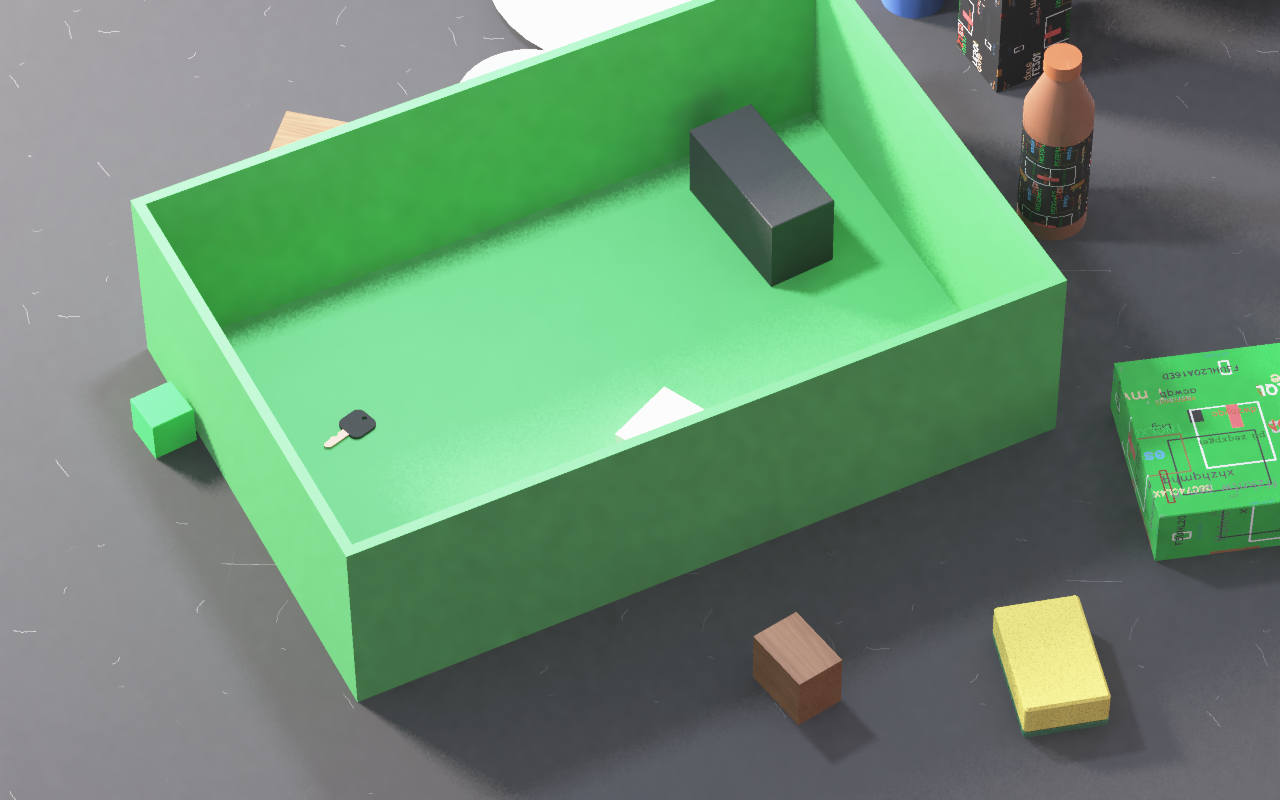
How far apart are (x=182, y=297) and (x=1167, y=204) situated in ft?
2.710

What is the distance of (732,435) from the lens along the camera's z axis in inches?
154.14

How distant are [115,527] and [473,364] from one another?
1.043ft

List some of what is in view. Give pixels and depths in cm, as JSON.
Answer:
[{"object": "box", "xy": [761, 195], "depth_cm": 417.1}, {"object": "key", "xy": [352, 427], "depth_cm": 410.1}]

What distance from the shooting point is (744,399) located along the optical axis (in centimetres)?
389.8

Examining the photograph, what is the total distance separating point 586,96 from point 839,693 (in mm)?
568

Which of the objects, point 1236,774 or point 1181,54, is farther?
point 1181,54

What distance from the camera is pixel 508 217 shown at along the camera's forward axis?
424.6 centimetres

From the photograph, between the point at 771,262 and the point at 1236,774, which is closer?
the point at 1236,774

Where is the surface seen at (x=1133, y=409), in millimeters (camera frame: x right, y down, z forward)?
(380, 7, 4045)

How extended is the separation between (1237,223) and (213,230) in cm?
83.1

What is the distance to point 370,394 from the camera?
13.542 ft

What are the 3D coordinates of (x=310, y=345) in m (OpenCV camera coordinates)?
(-0.261, -0.043, 4.162)

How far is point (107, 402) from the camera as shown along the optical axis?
412.8cm

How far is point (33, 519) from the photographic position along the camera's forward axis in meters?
4.049

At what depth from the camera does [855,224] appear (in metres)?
4.245

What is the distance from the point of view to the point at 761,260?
13.762 feet

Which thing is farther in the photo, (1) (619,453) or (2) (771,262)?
(2) (771,262)
